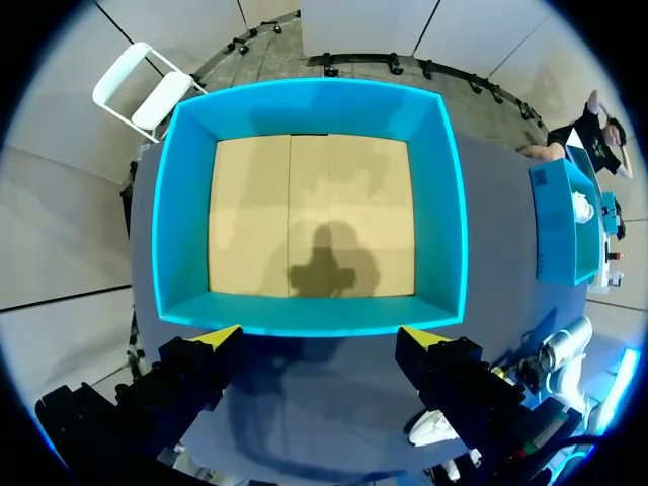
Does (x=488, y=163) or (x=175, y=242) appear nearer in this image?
(x=175, y=242)

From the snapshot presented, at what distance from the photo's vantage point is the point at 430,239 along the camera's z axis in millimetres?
286

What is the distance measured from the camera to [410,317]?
0.227m

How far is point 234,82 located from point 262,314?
1.561 meters

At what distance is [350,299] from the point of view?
32.8 centimetres

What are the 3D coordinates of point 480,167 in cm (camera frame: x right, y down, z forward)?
(34.3, -17.5, 34.7)

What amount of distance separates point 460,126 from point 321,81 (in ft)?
4.658

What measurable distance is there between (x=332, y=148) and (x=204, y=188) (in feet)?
0.756

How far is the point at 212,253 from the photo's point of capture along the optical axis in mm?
336

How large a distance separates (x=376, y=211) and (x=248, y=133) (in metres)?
0.260

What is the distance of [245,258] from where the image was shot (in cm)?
33.8

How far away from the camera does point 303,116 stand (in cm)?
28.4

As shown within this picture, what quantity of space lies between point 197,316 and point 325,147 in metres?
0.321

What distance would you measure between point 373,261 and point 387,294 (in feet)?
0.196

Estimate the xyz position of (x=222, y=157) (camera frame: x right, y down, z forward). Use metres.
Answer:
(-0.182, -0.165, 0.336)

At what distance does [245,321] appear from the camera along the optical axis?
0.220 m

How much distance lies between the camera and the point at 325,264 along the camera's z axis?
0.339 m

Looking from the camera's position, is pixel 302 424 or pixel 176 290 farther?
pixel 302 424

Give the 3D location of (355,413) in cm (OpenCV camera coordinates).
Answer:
(7.0, 34.3, 34.3)

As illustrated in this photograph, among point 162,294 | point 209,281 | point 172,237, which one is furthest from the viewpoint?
point 209,281

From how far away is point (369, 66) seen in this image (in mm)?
1087

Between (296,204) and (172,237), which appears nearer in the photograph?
(172,237)

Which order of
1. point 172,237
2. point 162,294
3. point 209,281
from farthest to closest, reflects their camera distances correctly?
point 209,281 > point 172,237 > point 162,294
